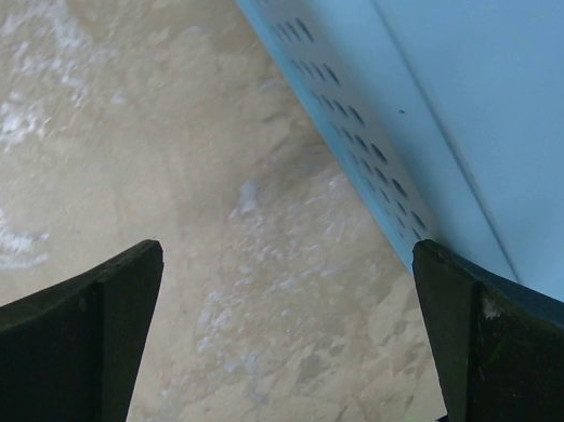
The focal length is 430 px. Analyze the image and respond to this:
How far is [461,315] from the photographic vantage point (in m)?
0.108

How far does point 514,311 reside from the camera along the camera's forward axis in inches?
3.32

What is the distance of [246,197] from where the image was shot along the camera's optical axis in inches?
7.91

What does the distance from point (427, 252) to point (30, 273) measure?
17.6 centimetres

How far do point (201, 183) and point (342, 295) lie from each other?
9.8 centimetres

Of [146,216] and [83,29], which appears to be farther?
[146,216]

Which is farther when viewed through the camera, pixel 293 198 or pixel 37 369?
pixel 293 198

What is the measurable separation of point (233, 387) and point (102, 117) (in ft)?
0.533

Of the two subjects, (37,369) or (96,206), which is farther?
(96,206)

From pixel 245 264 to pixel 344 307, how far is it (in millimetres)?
63

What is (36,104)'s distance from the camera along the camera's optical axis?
0.564ft

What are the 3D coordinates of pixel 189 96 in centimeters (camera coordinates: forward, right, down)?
(18.0, -3.9, -4.8)

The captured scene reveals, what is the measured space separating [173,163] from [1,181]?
72 millimetres

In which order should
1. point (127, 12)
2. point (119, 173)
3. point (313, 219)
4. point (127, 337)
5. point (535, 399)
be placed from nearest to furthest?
point (535, 399) < point (127, 337) < point (127, 12) < point (119, 173) < point (313, 219)

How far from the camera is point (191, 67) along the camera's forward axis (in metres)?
0.175

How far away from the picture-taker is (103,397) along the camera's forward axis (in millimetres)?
104

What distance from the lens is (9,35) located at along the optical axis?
0.529 feet

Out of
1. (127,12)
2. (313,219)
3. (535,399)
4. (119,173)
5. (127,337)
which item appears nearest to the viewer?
(535,399)

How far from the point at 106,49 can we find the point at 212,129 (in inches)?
2.04

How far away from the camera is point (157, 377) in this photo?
233mm

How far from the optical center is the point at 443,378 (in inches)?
4.80

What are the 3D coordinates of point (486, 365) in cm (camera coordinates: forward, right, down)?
(9.5, 4.6, 3.5)

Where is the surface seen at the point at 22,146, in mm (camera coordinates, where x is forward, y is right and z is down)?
(177, -108, -27)
